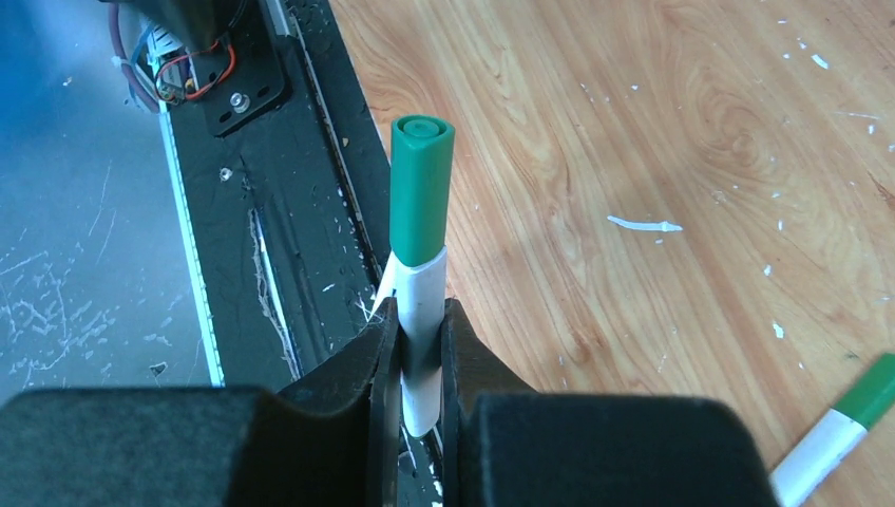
required jaw opening for the green cap: 1.1 cm.
depth at the green cap: 8.9 cm.
